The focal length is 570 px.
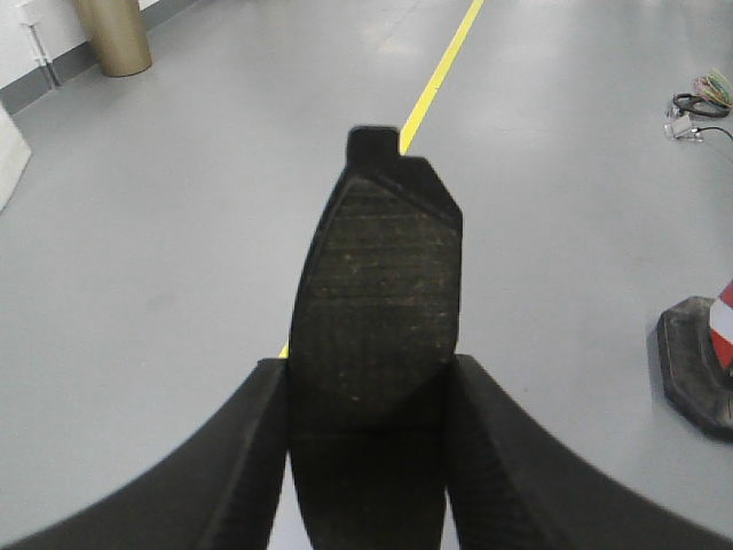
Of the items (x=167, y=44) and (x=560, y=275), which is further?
(x=167, y=44)

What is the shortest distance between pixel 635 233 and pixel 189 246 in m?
1.329

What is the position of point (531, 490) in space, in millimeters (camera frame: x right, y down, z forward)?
(22, 31, 75)

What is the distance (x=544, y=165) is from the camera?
6.441 ft

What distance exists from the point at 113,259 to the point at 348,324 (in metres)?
1.752

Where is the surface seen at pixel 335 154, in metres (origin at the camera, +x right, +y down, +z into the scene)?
(-0.109, -0.380, 2.084)

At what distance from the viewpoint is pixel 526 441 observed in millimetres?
90

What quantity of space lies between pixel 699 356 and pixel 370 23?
96.95 inches

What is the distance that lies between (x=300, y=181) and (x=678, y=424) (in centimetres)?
131.8

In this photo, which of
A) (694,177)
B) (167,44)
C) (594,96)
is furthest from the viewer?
(167,44)

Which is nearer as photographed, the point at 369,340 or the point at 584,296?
the point at 369,340

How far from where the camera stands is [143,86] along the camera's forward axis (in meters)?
2.638

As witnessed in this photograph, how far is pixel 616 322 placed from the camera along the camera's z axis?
142.4 cm

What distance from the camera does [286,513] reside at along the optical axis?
109.9cm

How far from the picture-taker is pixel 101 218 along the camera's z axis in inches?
73.36

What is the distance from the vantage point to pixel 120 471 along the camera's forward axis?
1.183 metres

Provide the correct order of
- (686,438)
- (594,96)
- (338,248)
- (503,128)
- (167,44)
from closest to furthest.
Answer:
(338,248) < (686,438) < (503,128) < (594,96) < (167,44)

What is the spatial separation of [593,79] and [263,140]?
1.425 metres

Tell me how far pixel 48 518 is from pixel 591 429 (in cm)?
111.0

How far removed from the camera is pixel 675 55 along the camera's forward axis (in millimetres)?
2573

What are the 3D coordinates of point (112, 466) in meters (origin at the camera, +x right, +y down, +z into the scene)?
(-0.524, 0.437, 1.191)

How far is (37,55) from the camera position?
255.8cm

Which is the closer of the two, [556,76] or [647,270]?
[647,270]
